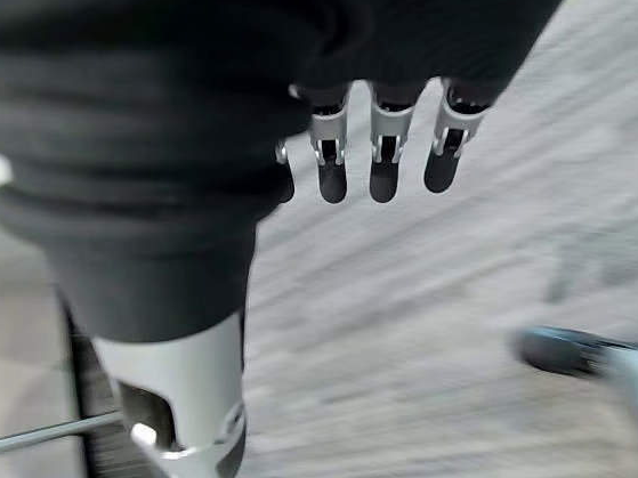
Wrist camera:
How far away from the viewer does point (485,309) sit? 57.1 centimetres
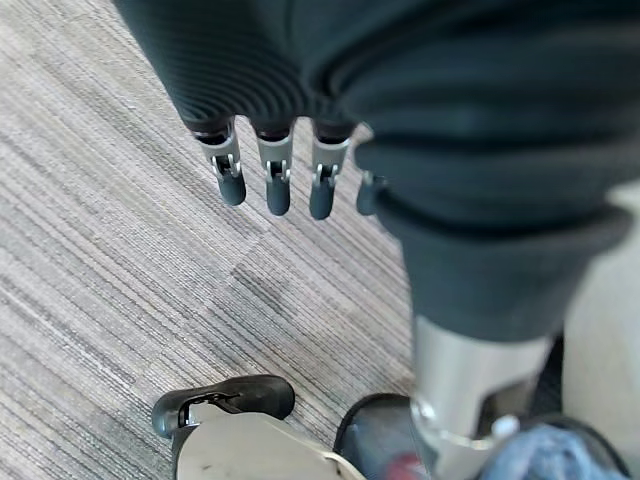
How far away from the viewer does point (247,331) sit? 52.2 centimetres
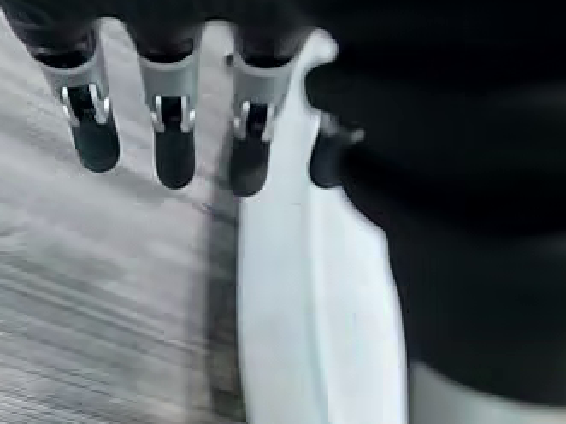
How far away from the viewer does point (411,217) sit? 6.2 centimetres
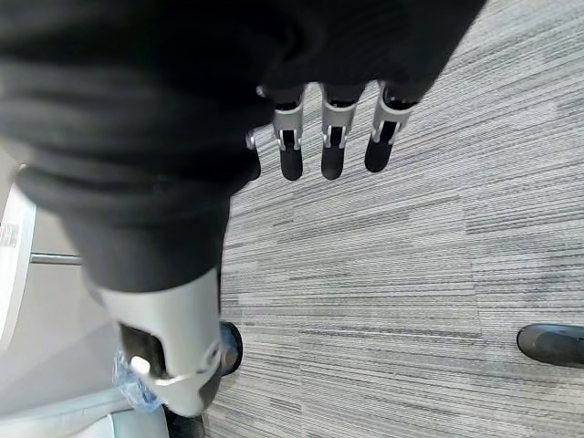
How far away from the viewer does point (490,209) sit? 54.7 centimetres
